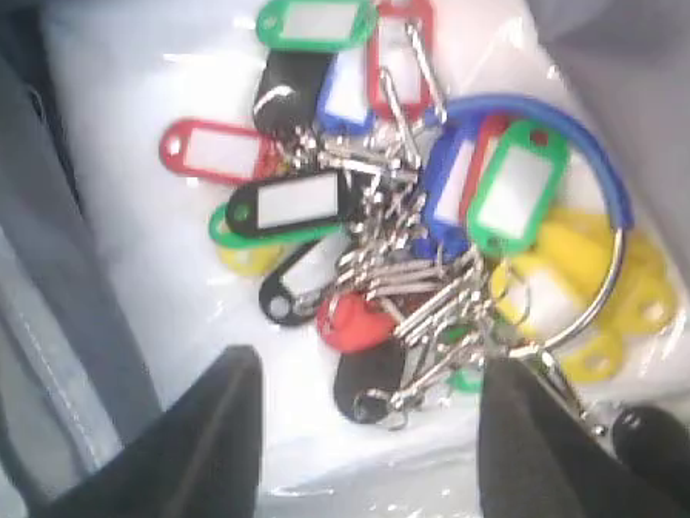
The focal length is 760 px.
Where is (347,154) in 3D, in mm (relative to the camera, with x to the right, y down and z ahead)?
(1, -35, 252)

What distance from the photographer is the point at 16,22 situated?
0.982ft

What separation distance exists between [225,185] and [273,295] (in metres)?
0.046

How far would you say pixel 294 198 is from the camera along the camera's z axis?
0.826 ft

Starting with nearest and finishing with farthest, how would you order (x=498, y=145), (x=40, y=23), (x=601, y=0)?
(x=601, y=0) → (x=498, y=145) → (x=40, y=23)

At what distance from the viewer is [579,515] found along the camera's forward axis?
0.252 ft

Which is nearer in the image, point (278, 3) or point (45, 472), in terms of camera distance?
point (45, 472)

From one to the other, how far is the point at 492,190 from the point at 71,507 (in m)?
0.177

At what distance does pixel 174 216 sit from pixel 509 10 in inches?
5.49

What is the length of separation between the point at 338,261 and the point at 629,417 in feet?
0.331

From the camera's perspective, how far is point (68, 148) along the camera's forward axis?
0.299 metres

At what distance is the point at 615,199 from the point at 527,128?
3.4 cm

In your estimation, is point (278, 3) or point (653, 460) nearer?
point (653, 460)

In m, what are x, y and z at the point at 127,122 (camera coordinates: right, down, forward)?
(-0.083, -0.052, 0.291)

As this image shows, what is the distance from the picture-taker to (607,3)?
19.0 centimetres

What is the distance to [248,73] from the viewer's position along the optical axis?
0.274 metres

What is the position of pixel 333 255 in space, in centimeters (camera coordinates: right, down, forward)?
(-0.4, -0.1, 25.4)

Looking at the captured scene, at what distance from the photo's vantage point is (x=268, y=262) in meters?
0.267

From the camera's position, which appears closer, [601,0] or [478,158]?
[601,0]

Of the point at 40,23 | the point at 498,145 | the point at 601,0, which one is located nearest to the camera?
the point at 601,0

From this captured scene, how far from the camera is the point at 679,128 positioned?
18.7 centimetres

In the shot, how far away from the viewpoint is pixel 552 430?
94 mm

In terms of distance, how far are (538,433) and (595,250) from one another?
144 mm
